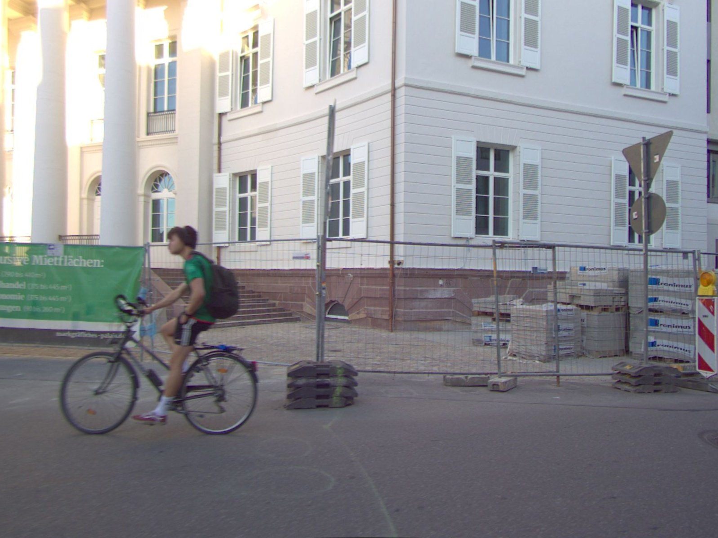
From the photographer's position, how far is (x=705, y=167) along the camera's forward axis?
54.0 ft

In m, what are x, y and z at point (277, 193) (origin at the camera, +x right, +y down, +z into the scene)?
(-2.86, -2.54, 15.68)

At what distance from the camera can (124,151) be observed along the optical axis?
13.8 m

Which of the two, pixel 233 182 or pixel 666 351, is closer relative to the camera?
pixel 666 351

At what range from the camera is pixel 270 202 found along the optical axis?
52.2 feet

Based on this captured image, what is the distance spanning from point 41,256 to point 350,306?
7785 mm

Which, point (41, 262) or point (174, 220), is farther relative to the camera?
point (174, 220)

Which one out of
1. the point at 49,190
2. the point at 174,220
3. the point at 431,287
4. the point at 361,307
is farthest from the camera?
the point at 174,220

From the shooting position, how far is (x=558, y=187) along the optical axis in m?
13.5

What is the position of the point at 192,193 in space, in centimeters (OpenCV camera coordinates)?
(-629, -273, 1690)

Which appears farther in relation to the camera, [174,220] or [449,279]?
[174,220]

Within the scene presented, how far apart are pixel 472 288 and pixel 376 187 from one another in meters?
3.92

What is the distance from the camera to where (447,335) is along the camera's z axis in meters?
10.9

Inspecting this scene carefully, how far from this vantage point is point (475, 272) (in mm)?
12617

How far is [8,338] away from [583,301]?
10.9m

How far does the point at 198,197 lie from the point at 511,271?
1170 centimetres

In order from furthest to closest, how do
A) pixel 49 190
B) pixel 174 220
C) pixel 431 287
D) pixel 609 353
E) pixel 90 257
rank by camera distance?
1. pixel 174 220
2. pixel 49 190
3. pixel 431 287
4. pixel 609 353
5. pixel 90 257

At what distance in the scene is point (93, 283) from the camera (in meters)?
7.90

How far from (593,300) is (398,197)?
5.57 m

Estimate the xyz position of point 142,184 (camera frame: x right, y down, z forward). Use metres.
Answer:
(-8.68, -3.24, 18.04)

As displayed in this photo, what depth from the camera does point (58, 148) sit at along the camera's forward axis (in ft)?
49.2

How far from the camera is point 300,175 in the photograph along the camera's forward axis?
14.8m

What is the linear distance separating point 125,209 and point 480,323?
11.1 metres
